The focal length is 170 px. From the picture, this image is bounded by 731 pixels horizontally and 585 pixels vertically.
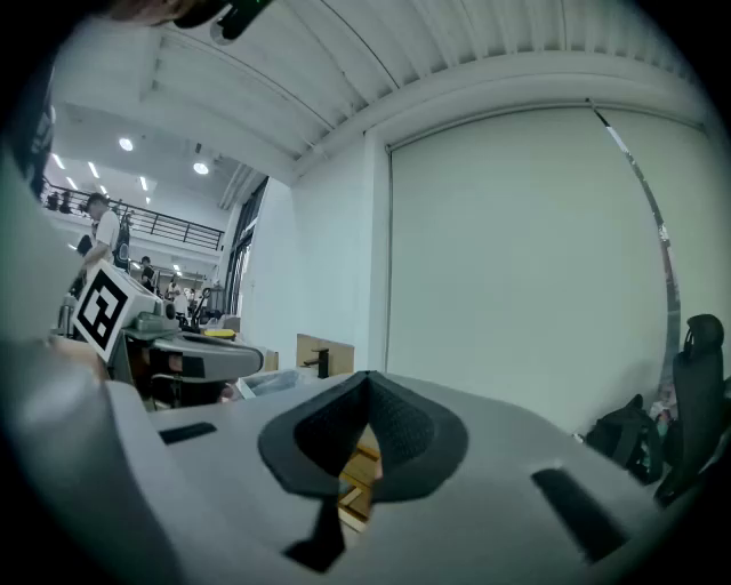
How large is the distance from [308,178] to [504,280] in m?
2.097

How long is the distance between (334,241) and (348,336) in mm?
701

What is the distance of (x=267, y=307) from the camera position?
1747 mm

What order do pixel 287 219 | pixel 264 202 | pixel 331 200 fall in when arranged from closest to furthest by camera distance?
pixel 331 200 < pixel 287 219 < pixel 264 202

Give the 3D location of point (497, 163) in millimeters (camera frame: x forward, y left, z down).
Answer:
(778, -814, -769)

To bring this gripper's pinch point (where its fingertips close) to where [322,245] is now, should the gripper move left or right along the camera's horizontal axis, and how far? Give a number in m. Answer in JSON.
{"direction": "left", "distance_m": 0.352}

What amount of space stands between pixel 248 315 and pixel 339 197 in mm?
2000

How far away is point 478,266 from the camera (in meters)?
0.809

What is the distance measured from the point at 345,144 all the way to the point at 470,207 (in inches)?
54.88

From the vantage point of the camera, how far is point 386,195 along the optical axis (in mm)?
1189

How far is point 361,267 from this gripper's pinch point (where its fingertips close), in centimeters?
91.0

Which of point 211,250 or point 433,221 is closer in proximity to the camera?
point 433,221

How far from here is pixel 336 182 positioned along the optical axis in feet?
4.603

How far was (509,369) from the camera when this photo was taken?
0.640 metres

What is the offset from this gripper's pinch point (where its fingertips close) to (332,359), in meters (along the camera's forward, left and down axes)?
(0.902, 0.207, 0.399)

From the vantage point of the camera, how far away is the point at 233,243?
4.634 m

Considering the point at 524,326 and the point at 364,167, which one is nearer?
the point at 524,326

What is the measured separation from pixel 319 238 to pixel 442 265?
3.246ft

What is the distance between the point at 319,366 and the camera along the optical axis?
0.920m

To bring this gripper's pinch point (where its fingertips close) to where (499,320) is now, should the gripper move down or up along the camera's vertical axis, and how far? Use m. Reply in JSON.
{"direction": "down", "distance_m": 0.113}

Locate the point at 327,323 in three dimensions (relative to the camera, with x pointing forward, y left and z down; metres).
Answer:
(1.136, 0.273, 0.253)

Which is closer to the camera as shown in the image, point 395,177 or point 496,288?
point 496,288

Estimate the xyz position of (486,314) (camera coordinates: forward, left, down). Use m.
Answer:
(0.754, -0.596, 0.140)

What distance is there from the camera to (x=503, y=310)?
70.9 centimetres

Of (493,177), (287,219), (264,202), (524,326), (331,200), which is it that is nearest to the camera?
(524,326)

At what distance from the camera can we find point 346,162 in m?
1.383

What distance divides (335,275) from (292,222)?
1032 millimetres
